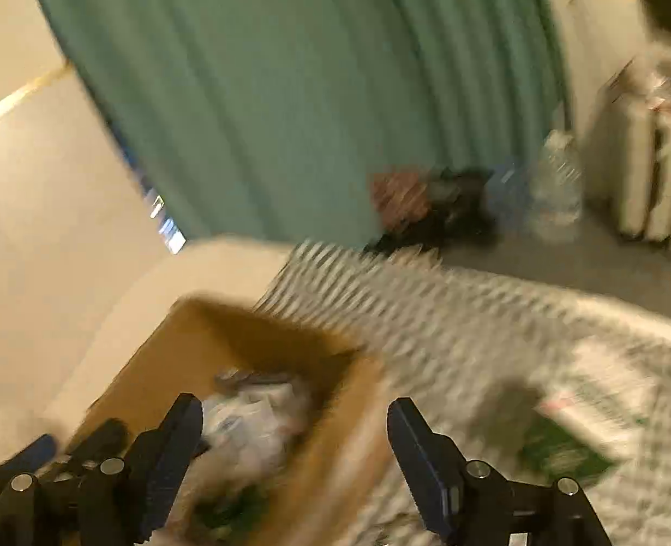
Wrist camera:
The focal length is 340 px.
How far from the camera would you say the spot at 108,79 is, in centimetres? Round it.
58
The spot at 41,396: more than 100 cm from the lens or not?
Nope.
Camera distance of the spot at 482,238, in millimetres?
1383
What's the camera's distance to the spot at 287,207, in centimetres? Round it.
109
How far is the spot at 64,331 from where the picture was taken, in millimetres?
548
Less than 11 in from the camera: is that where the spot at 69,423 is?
Nope.
